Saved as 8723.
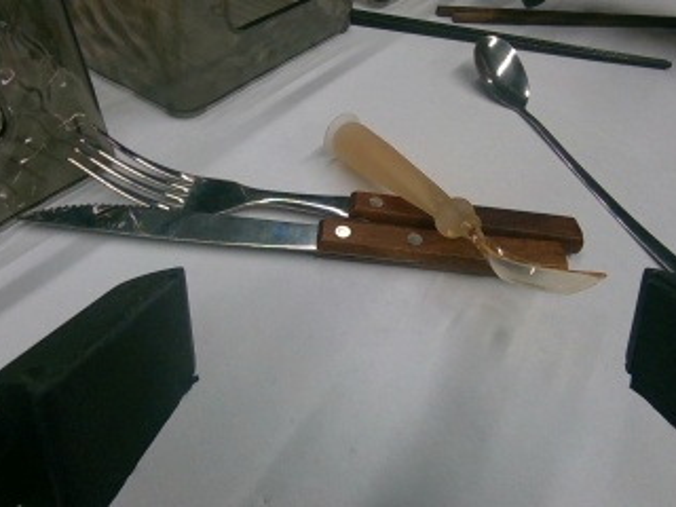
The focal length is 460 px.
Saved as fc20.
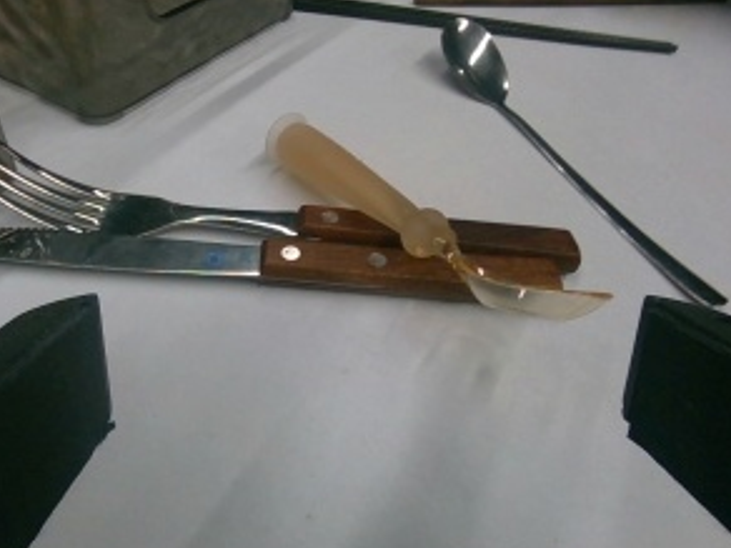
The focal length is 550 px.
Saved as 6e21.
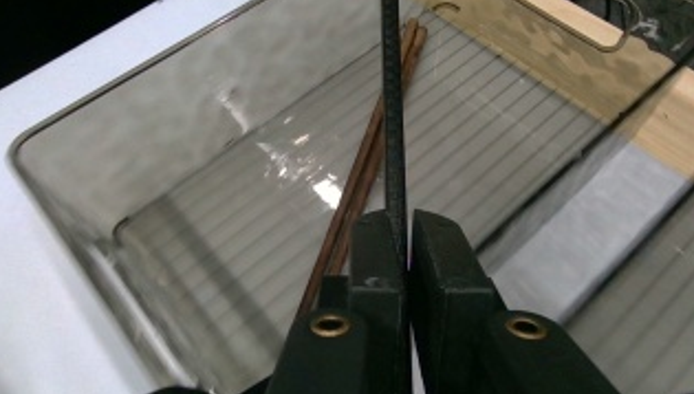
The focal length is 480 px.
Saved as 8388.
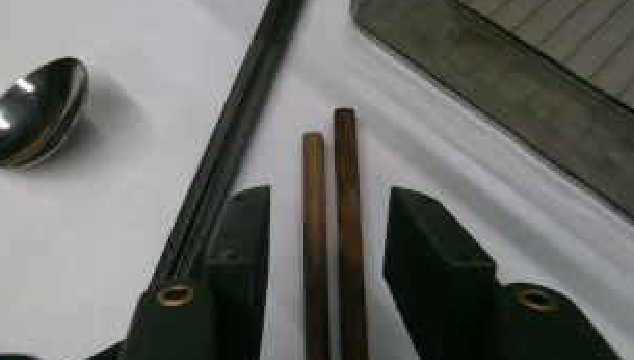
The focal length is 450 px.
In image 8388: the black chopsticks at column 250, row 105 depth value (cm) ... 15
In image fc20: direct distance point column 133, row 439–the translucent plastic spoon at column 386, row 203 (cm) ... 10
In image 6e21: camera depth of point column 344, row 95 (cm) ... 29
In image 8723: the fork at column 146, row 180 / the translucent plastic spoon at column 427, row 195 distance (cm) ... 11
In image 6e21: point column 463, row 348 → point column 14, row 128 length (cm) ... 32
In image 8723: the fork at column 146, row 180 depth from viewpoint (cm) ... 19
